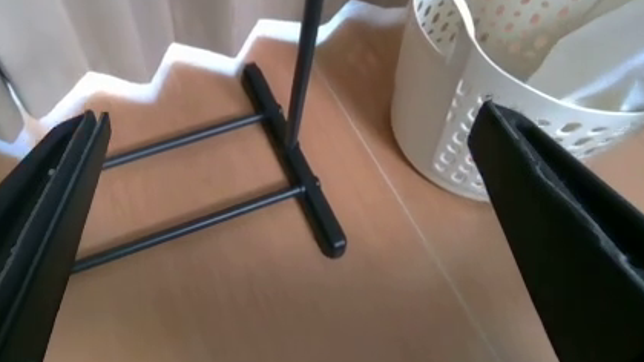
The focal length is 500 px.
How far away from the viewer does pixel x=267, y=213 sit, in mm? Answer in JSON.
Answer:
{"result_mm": 843}
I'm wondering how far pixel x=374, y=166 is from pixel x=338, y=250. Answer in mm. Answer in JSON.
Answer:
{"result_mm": 188}
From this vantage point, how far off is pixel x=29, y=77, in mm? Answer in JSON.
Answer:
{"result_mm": 762}
